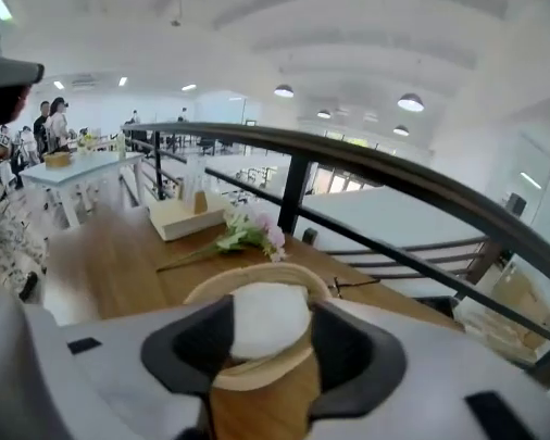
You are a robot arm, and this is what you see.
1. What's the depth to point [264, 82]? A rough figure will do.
roughly 4.45 m
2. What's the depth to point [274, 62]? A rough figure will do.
roughly 3.81 m
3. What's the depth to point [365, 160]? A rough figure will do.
roughly 0.35 m
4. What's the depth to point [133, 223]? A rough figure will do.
roughly 0.40 m
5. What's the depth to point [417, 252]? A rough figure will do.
roughly 1.21 m
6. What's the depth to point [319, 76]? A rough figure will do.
roughly 4.09 m
